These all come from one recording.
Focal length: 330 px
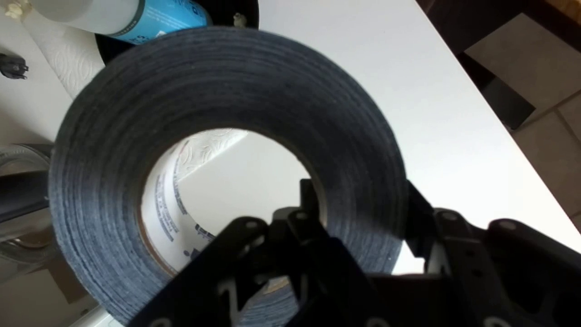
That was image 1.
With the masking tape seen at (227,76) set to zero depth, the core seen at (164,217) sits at 4 cm.
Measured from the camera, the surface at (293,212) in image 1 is 13 cm away.
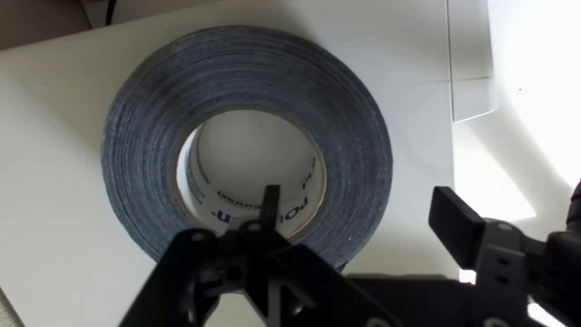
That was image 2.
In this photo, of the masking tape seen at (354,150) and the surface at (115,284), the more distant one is the surface at (115,284).
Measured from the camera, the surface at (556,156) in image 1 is 101 cm away.
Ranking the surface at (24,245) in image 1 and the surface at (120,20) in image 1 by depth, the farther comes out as the surface at (24,245) in image 1.
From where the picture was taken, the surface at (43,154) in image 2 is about 21 cm away.
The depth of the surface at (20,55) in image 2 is 19 cm.
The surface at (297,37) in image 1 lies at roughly 37 cm from the camera.
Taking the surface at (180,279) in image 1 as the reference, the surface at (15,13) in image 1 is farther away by 32 cm.
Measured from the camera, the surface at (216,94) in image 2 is 17 cm away.
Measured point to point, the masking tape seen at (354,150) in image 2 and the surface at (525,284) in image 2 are 11 cm apart.
